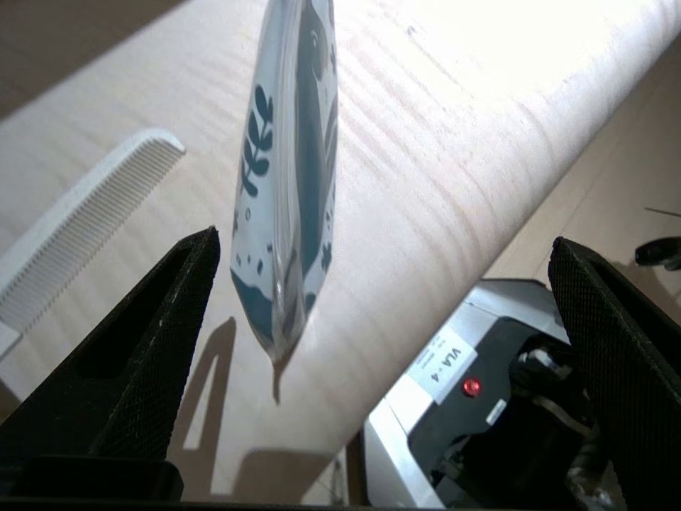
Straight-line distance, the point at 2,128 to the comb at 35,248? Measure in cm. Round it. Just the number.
6
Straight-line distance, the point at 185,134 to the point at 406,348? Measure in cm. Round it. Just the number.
14
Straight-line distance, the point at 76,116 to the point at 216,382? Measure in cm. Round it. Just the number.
14
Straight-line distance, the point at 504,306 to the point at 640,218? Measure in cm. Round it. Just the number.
63
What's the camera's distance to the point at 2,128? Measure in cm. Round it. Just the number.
21
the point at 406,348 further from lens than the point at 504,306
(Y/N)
N
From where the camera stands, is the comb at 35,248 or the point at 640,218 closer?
comb at 35,248
